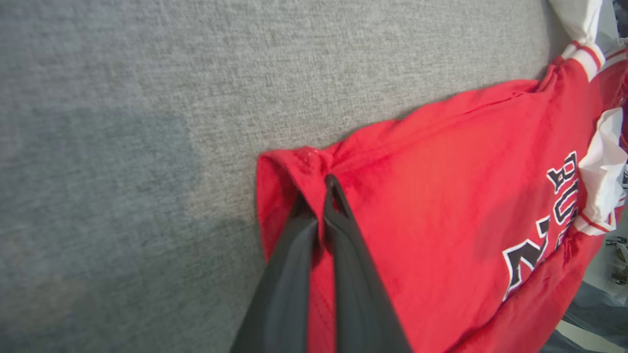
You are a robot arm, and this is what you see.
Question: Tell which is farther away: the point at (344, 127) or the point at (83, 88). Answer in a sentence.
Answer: Ranking the point at (344, 127) and the point at (83, 88) by depth, the farther comes out as the point at (344, 127).

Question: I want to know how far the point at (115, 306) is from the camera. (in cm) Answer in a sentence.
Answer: From the look of it, the point at (115, 306) is 6.7 centimeters from the camera.

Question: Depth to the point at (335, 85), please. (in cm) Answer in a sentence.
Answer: In this image, the depth of the point at (335, 85) is roughly 9.6 centimeters.

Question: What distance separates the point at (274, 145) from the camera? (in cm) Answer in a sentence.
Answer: Measured from the camera, the point at (274, 145) is 8.6 centimeters away.

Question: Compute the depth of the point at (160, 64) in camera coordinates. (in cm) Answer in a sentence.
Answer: The estimated depth of the point at (160, 64) from the camera is 6.9 centimeters.

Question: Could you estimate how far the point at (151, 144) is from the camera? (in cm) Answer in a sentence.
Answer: The point at (151, 144) lies at roughly 6.9 centimeters from the camera.

